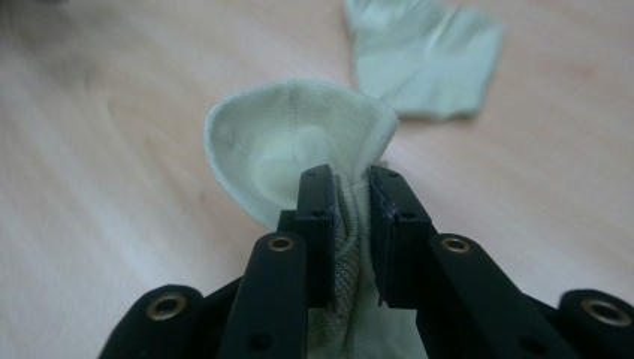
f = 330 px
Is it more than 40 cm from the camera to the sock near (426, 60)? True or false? False.
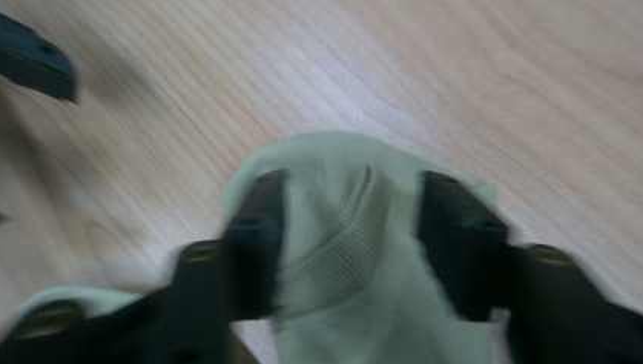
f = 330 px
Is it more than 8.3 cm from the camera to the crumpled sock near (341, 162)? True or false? True.
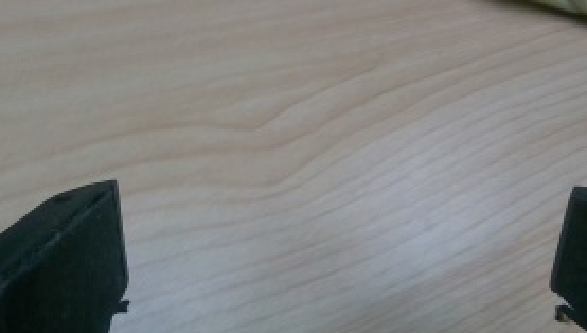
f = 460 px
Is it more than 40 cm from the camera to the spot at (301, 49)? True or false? False.
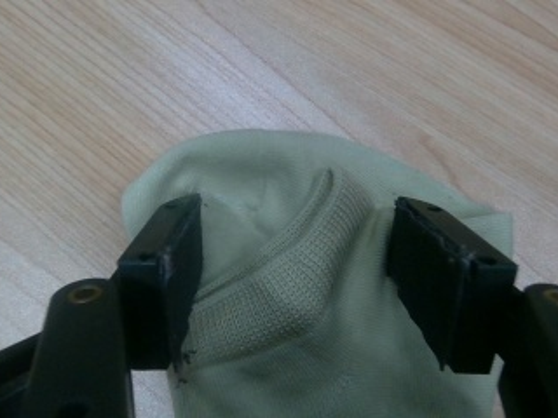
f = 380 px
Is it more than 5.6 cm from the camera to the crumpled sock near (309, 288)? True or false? True.
